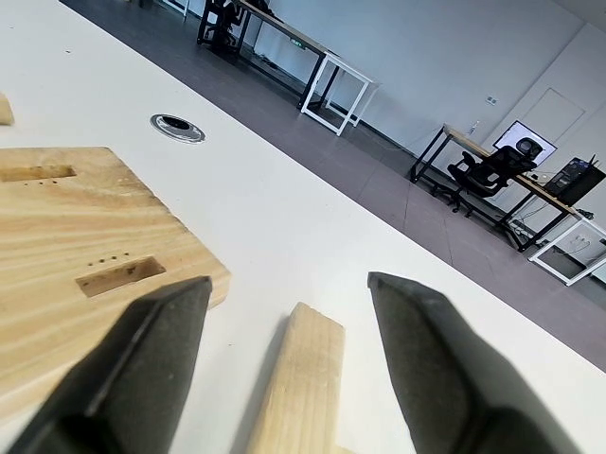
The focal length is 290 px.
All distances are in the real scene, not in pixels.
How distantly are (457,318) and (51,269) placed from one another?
159mm

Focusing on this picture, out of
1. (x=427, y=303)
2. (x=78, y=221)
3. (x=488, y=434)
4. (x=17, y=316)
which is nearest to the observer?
(x=488, y=434)

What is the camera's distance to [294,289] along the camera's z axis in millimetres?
218

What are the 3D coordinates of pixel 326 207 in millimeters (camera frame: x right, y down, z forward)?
(30, -46, 327)

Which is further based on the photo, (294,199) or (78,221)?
(294,199)

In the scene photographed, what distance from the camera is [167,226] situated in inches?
6.89

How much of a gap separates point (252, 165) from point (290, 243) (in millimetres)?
120

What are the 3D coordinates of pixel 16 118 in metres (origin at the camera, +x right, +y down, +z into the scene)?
(-0.217, -0.099, 0.216)

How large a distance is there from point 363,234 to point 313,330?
180 mm

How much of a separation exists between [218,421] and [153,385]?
0.089 m

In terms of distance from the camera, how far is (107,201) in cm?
16.9

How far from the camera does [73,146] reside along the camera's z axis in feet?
0.727

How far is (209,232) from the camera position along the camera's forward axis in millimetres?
222

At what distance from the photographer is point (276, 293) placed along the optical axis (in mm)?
208

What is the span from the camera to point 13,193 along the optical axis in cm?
14.6

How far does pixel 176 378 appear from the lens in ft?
0.241

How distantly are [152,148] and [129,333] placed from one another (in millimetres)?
251

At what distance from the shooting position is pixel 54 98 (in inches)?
9.96

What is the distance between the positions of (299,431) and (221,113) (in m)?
0.373

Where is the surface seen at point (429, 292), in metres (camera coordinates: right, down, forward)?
(0.033, 0.012, 0.074)

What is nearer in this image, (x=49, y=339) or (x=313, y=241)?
(x=49, y=339)

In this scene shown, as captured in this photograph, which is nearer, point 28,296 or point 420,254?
point 28,296

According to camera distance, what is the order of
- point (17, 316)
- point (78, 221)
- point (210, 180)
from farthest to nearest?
point (210, 180) > point (78, 221) > point (17, 316)
